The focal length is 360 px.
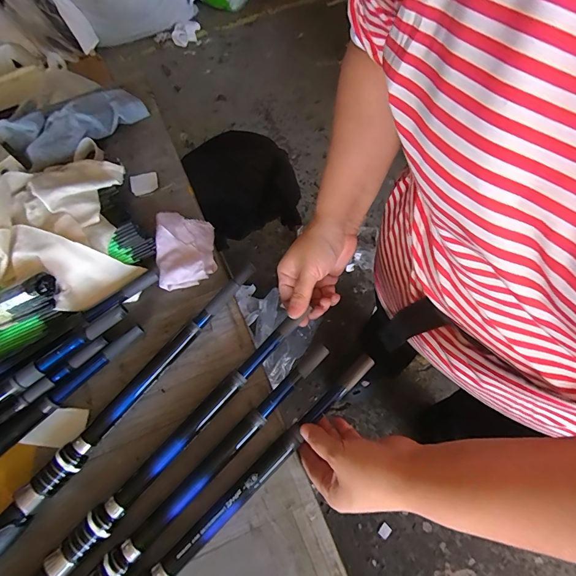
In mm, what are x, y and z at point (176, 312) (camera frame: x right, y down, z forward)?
(-130, 29, 420)

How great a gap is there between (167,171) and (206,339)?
0.240 m

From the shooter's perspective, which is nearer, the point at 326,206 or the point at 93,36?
the point at 326,206

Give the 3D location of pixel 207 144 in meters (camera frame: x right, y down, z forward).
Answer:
(-0.198, -0.351, 0.888)

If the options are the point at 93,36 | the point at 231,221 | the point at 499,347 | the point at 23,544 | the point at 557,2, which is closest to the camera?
the point at 557,2

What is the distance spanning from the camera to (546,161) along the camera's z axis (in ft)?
0.487

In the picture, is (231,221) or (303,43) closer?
(231,221)

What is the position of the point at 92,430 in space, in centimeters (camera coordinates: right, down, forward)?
(-19.5, 14.2, 36.1)

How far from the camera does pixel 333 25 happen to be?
5.510 ft

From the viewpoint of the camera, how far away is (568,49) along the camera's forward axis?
0.133 meters

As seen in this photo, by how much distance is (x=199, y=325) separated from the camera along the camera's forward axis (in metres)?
0.392

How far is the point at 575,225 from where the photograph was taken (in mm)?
152

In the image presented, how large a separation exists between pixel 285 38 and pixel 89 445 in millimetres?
1907

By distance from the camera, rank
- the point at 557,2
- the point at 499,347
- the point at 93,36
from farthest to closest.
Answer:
the point at 93,36, the point at 499,347, the point at 557,2

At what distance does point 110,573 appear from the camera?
1.040 feet

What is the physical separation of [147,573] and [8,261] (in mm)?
333

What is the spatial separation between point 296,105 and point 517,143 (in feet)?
5.212

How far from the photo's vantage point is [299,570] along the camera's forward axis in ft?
1.080

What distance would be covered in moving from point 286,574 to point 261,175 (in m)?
0.721

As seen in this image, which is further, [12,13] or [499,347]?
[12,13]

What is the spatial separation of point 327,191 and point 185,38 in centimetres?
185.8

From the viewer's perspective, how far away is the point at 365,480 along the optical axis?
0.281 meters

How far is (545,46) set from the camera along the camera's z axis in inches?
5.38
